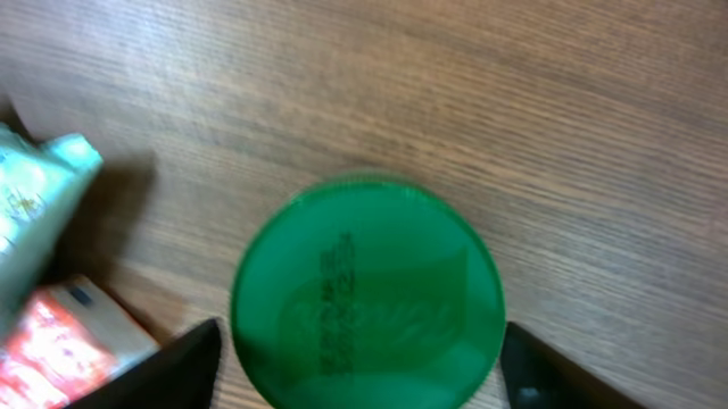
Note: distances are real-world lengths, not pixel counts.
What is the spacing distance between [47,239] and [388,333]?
0.151 meters

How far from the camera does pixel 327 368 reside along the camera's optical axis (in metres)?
0.088

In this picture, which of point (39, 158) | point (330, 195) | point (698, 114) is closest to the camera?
point (330, 195)

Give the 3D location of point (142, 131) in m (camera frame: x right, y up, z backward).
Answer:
(-0.099, 0.033, -0.166)

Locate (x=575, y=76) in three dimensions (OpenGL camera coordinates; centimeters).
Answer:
(9.3, 5.5, -15.9)

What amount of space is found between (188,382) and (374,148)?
0.116m

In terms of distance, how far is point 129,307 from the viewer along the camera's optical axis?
17.7 centimetres

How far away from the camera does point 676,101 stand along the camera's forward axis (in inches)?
6.25

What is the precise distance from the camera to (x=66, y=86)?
0.540 feet

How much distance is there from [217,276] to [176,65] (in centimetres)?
9.8

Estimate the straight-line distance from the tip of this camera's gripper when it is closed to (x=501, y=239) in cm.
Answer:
9.9

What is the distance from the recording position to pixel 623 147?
0.162m

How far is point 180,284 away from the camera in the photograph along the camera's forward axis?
175mm

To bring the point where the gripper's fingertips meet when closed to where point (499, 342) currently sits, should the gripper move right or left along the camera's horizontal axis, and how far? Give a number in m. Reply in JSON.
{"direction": "right", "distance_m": 0.033}

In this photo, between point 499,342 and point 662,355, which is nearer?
point 499,342

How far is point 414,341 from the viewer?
87mm

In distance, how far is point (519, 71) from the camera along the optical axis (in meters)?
0.159

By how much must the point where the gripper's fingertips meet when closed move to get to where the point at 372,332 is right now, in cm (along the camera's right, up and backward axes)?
(0.3, 0.4, 0.8)

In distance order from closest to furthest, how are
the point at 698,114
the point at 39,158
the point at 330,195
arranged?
the point at 330,195
the point at 39,158
the point at 698,114

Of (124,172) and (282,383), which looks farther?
(124,172)

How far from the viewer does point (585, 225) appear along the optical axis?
16.6cm

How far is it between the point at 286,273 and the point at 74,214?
5.76 inches

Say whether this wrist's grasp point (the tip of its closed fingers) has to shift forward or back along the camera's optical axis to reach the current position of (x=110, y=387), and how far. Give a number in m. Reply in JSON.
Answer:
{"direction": "back", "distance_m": 0.035}

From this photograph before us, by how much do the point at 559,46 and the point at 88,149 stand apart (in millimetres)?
199

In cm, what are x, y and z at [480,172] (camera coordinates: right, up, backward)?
(5.4, 1.4, -16.5)

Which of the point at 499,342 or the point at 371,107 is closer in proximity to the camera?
the point at 499,342

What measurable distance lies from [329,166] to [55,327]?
13.3 cm
